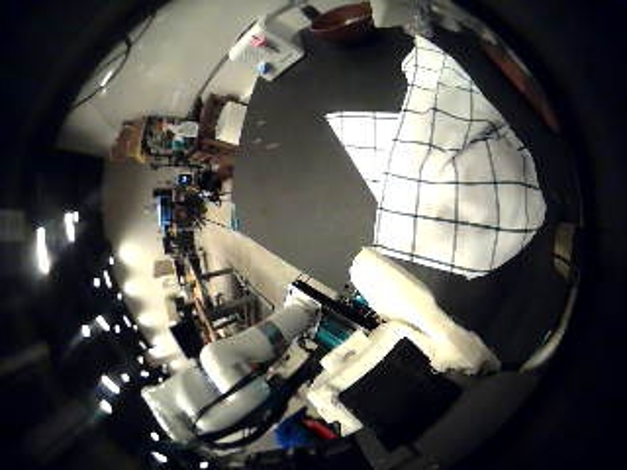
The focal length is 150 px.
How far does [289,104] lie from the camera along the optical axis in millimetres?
341

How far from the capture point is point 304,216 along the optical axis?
0.335 meters

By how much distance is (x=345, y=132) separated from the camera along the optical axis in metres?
0.243

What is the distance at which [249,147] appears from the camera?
465mm

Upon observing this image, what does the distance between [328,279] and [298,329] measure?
0.667ft

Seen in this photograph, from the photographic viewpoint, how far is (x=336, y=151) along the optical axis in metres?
0.274

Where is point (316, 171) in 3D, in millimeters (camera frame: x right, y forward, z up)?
(9, 306, 129)

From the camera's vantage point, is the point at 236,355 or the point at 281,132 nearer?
the point at 236,355

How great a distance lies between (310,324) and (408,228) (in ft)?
1.316

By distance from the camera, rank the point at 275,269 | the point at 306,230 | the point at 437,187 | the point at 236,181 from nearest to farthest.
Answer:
the point at 437,187 → the point at 306,230 → the point at 236,181 → the point at 275,269

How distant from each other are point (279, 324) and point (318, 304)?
124mm

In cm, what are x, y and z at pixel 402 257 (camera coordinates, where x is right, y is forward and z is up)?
(13.2, 19.7, -3.7)

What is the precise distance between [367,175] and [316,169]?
4.54 inches

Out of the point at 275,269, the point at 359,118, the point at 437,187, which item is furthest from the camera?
the point at 275,269

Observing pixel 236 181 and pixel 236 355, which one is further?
pixel 236 181

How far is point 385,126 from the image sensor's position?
0.201 metres

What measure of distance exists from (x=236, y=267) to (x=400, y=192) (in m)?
2.462

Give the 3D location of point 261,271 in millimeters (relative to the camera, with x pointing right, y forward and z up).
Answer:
(-612, 1740, -475)

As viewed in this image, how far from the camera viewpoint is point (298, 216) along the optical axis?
345 millimetres

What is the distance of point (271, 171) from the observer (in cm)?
39.6

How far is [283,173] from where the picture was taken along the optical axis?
0.368 meters

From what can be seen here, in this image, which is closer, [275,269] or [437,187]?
[437,187]

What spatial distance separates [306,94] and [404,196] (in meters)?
0.359
